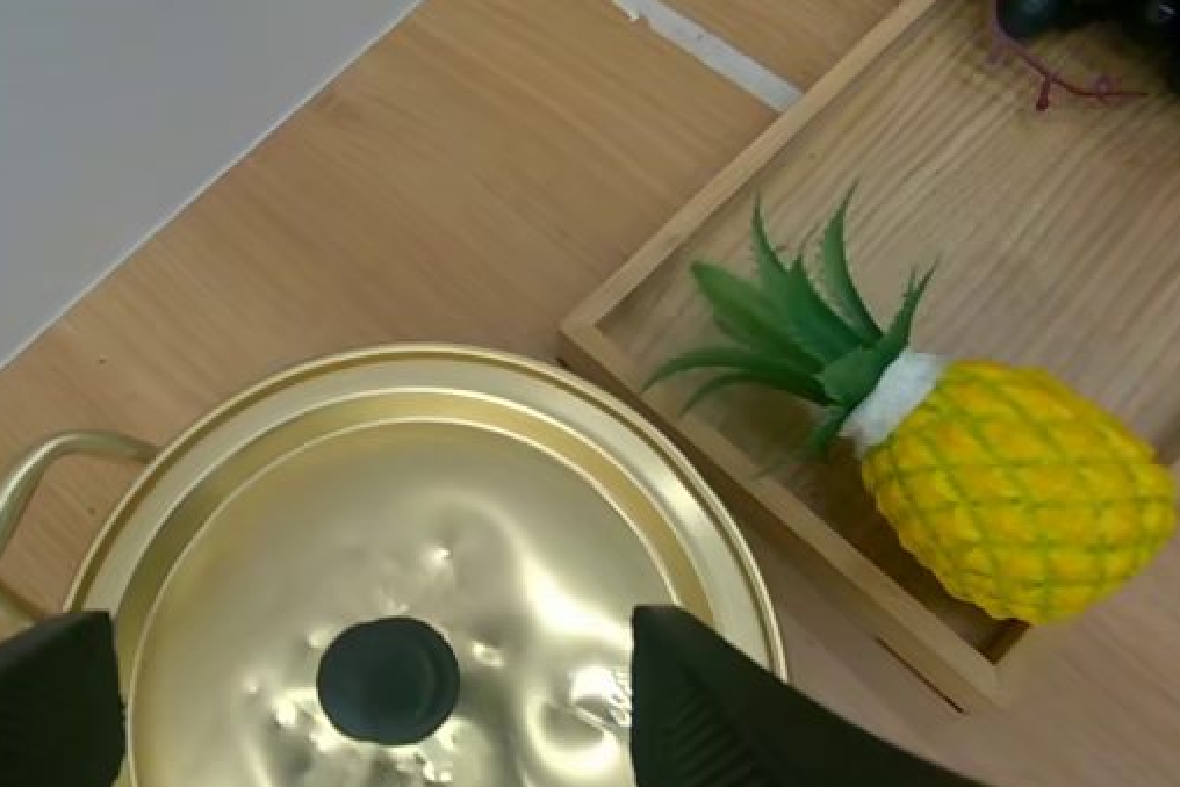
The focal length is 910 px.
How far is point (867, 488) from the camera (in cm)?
27.0
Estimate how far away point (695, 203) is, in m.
0.29
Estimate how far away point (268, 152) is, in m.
0.35
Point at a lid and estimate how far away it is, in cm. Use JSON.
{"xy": [372, 579], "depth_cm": 21.3}
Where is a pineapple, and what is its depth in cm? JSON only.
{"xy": [1018, 491], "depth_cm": 21.1}
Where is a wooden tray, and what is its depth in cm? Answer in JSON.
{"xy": [1053, 217], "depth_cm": 29.1}
